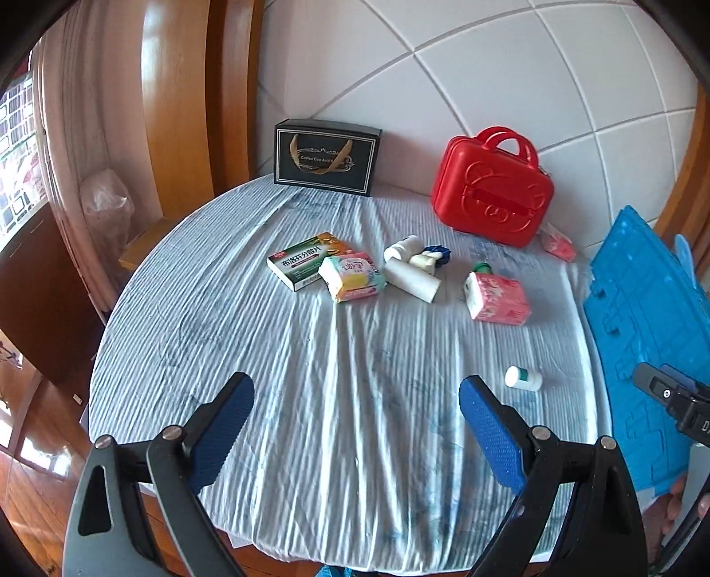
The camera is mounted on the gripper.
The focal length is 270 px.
How far off is the shut red case at pixel 492,191 from whoever took this picture?
(a) 546 mm
(b) 352 mm

(a) 546 mm

What's the depth to the striped blue cloth at pixel 347,377?
(a) 715 mm
(b) 361 mm

(b) 361 mm

For this image, determine the depth of the white roll at pixel 412,278.
(a) 459 mm
(b) 240 mm

(a) 459 mm

How much distance lies between the pastel tissue pack at pixel 355,275 and the shut red case at pixel 492,191, point to point?
(a) 112 mm
(b) 58 mm
(c) 409 mm
(d) 214 mm

(c) 409 mm

What's the additional depth of the green-white medicine box at pixel 296,266 compared with the small white-green bottle at pixel 524,379?
(a) 29 mm
(b) 112 mm
(c) 57 mm

(b) 112 mm

Report the depth value at the pastel tissue pack at pixel 355,275.
(a) 129 mm
(b) 429 mm
(c) 287 mm
(d) 192 mm

(b) 429 mm

